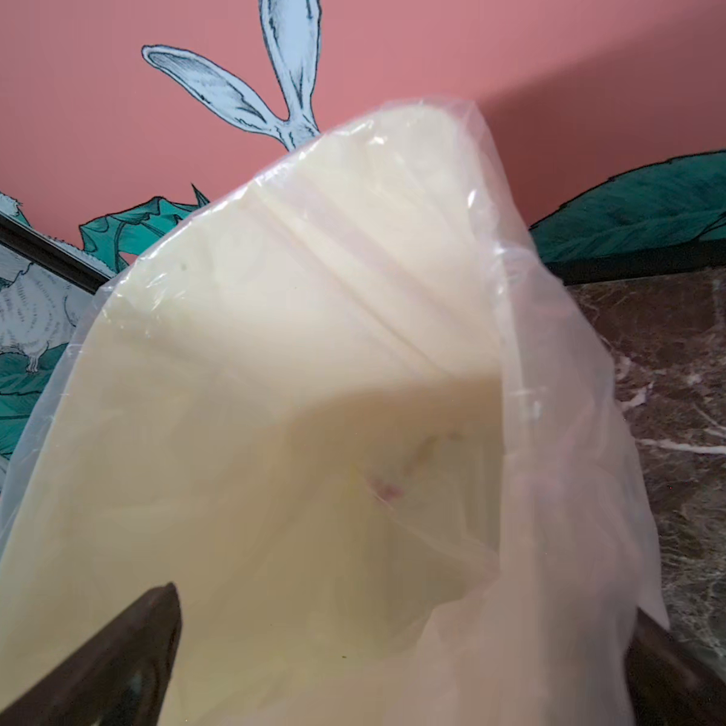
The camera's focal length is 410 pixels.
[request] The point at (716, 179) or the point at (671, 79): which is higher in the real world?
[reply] The point at (671, 79).
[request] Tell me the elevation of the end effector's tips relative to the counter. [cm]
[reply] Around 24.6 cm.
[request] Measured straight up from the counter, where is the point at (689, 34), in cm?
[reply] Around 14.2 cm.
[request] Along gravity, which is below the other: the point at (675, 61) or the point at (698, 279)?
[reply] The point at (698, 279).
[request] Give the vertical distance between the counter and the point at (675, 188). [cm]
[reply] Around 3.7 cm.
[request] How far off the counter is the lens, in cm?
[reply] Around 33.7 cm.
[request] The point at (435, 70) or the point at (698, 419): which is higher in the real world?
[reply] The point at (435, 70).
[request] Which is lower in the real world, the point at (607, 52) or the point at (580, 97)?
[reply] The point at (580, 97).
